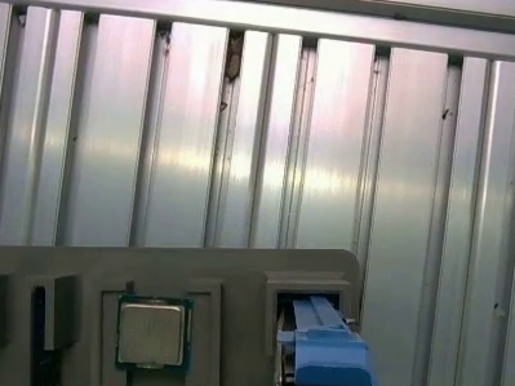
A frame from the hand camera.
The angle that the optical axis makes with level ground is 84 degrees.
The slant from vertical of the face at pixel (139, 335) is 87 degrees.
